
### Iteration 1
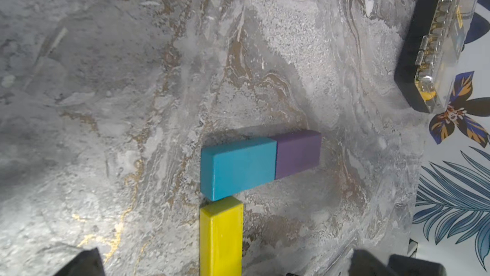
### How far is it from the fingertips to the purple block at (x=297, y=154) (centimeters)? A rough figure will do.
14

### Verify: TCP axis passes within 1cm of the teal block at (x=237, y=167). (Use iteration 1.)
no


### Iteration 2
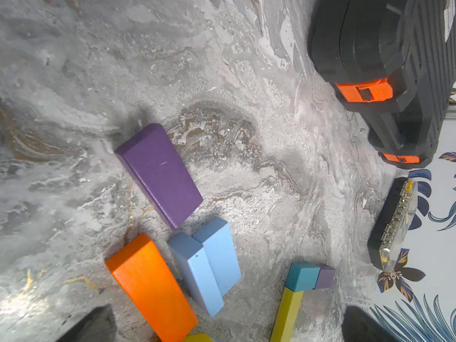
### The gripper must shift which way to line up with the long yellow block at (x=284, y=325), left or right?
right


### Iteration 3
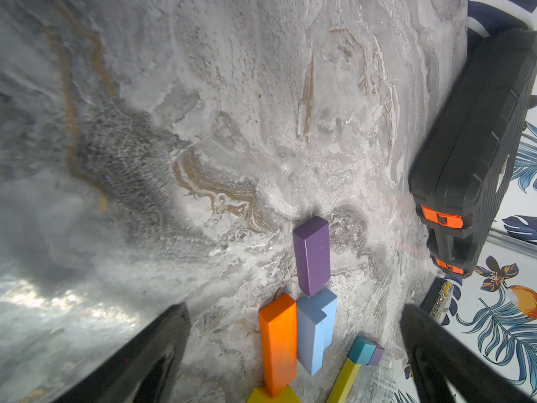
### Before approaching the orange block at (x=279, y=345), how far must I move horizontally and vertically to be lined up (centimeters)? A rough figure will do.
1 to the left, 10 down

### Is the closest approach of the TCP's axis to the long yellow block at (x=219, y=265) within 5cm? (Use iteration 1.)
no

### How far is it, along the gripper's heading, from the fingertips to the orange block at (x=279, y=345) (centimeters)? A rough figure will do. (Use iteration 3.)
5


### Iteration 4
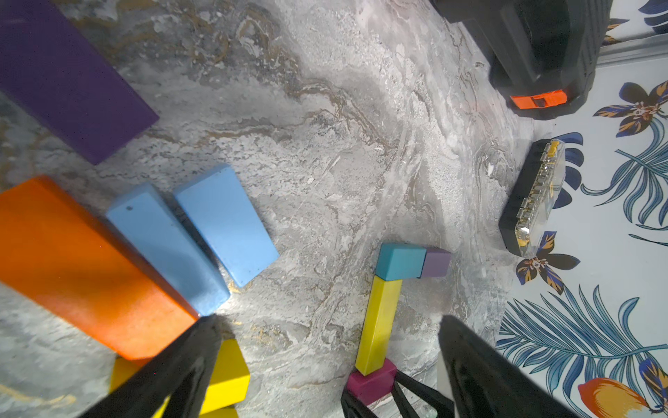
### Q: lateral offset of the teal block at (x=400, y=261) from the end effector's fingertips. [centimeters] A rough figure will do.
7 to the right

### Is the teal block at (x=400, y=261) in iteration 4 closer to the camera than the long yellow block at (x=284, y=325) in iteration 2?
yes

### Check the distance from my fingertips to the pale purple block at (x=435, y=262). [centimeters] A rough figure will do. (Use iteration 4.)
21

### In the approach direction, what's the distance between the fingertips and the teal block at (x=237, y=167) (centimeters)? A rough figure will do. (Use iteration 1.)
8

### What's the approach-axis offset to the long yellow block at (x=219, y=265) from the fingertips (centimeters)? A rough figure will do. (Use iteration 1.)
6

